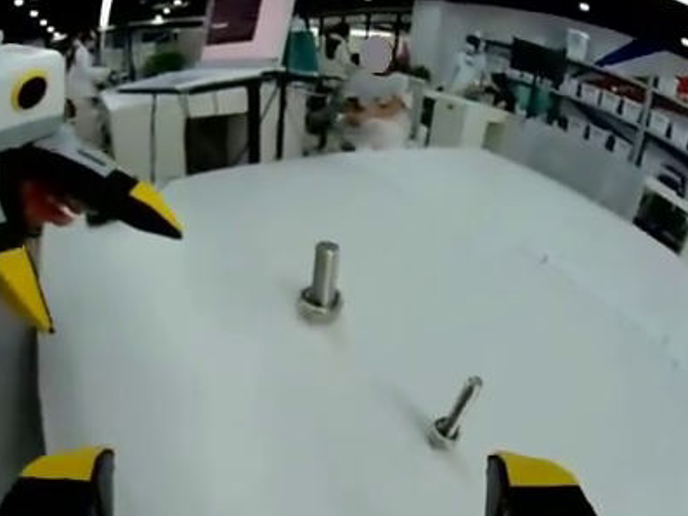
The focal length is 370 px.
Q1. Please report the distance between the lens and point (241,279). Use millimetres. Digits only.
A1. 344

Q2. Can you measure point (236,255) to point (286,148) in millimetres? Digits only.
A2. 2244

Q3. Quick check: how far is point (402,32) from point (415,350) in millimetres? Digits only.
A3. 5777

Q4. Seen from the camera, which is farther off, point (402,32) or point (524,464)?
A4. point (402,32)

